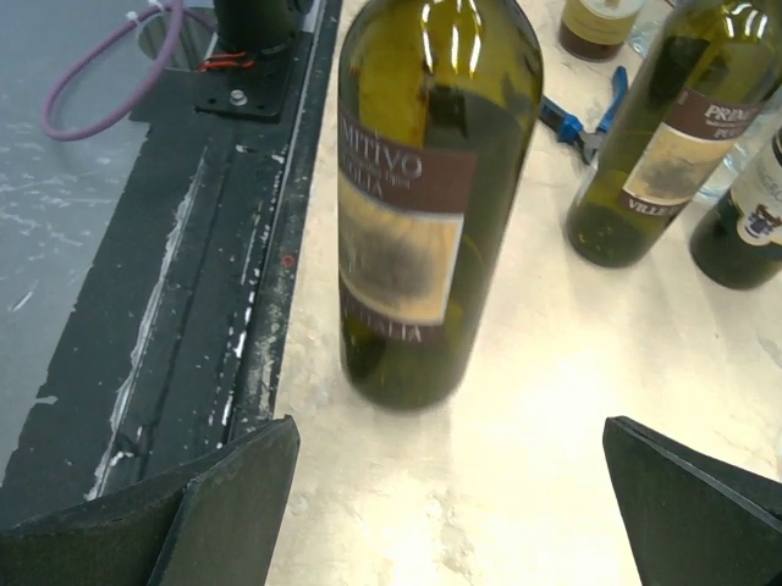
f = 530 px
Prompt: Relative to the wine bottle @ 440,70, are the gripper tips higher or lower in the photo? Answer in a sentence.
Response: In the photo, the gripper tips appear lower than the wine bottle @ 440,70.

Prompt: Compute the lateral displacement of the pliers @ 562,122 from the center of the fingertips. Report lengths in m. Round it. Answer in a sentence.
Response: The off-center distance of the pliers @ 562,122 from the gripper centerline is 0.10 m to the right.

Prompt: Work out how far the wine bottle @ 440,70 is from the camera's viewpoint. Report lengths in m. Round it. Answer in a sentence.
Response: Along the camera's viewing axis, the wine bottle @ 440,70 is 0.17 m out.

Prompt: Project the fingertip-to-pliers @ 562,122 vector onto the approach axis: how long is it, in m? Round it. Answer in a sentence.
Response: The approach depth from the fingertips to the pliers @ 562,122 is about 0.39 m.

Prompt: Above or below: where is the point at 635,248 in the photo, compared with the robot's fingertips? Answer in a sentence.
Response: In the photo, the point at 635,248 is above the robot's fingertips.

